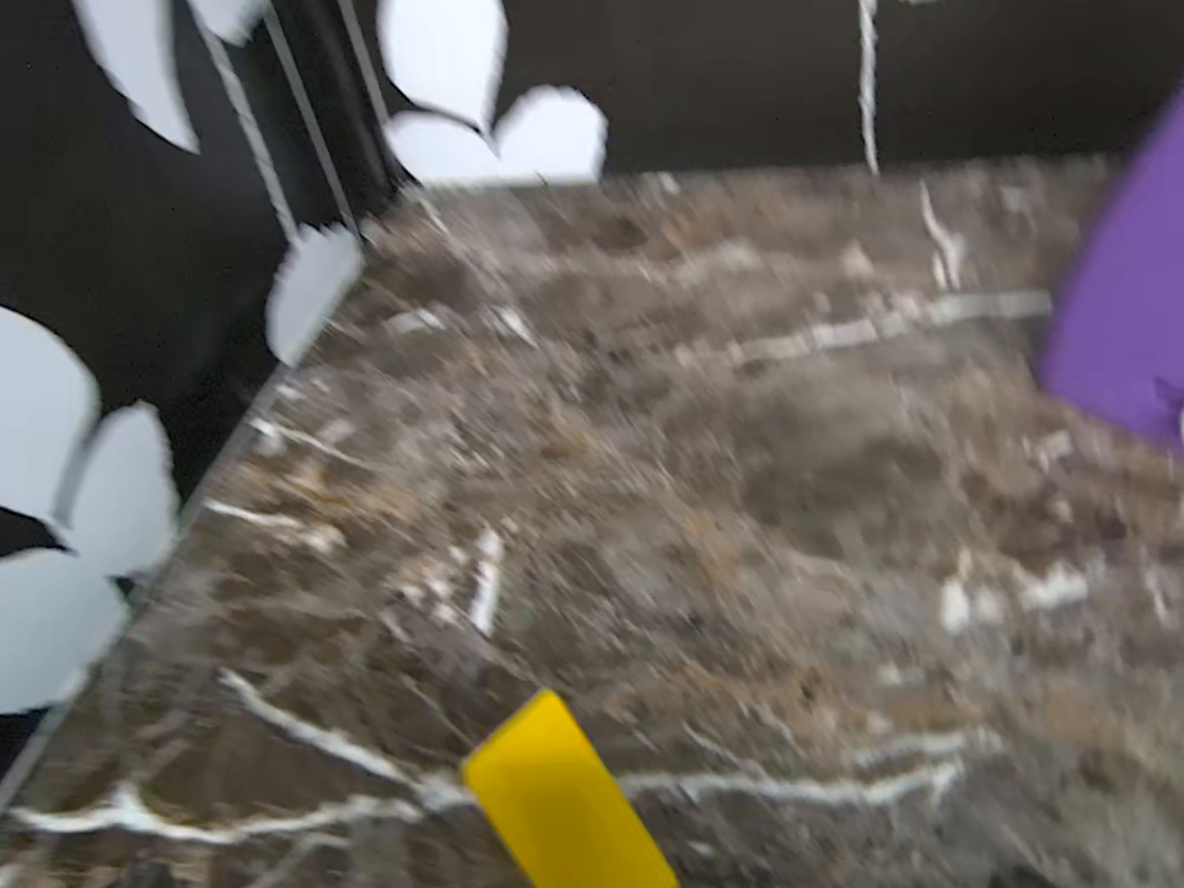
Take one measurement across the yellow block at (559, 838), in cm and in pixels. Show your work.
Physical size ~ 2.9 cm
Endpoints: (520, 865), (623, 797)
Size in the image = sqrt((623 - 520)**2 + (865 - 797)**2) = 123 px
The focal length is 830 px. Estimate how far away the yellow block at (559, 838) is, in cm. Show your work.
Distance from the camera = focal length * physical size / size in the image = 830 * 2.9 / 123 = 19.6 cm
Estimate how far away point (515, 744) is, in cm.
20.3
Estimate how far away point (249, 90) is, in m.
0.429
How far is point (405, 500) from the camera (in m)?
0.322
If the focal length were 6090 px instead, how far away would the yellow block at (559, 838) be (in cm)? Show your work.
Distance from the camera = focal length * physical size / size in the image = 6090 * 2.9 / 123 = 143.6 cm
